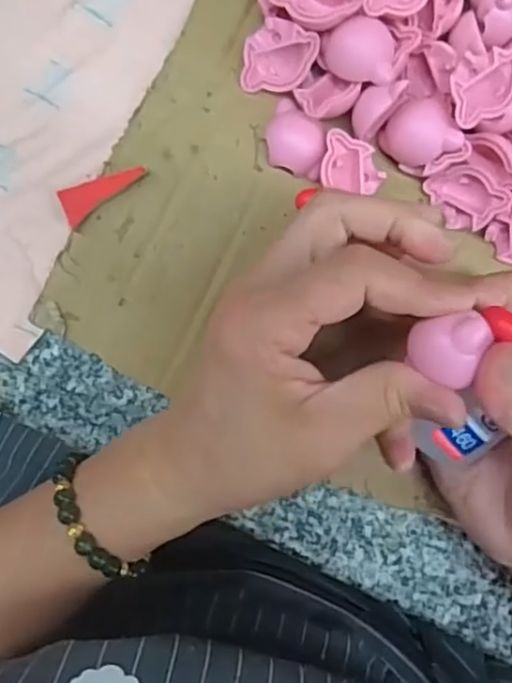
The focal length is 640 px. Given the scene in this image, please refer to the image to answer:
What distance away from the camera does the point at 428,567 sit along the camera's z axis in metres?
0.301

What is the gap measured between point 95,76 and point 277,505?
211 millimetres

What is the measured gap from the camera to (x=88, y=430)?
28.8 cm

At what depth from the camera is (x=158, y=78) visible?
28.5cm

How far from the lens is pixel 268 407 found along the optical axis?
214 mm

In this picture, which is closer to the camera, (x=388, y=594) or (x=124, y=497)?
(x=124, y=497)

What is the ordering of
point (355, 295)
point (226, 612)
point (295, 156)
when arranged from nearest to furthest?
point (355, 295) < point (295, 156) < point (226, 612)

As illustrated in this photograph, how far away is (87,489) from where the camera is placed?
0.255 metres

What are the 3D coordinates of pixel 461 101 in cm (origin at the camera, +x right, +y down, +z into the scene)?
(8.5, -9.9, 25.9)

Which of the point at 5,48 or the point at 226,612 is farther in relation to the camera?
the point at 226,612

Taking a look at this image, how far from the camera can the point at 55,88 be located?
11.19 inches

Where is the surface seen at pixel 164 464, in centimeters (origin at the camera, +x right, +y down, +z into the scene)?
(-3.4, 4.6, 24.3)

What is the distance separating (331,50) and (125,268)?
0.423ft

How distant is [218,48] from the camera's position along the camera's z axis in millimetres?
284

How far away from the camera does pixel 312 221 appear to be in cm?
22.3

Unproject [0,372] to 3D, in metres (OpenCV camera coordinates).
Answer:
(-0.113, 0.014, 0.285)

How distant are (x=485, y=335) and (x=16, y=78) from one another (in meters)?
0.227

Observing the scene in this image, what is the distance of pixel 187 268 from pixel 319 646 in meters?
0.200

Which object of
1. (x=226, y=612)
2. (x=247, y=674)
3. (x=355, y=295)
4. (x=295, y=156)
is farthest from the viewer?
(x=226, y=612)

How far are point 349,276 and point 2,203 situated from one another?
0.167 metres

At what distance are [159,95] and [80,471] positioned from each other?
0.546 feet

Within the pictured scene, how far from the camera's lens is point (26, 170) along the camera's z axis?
0.283m

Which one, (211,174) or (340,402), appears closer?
(340,402)
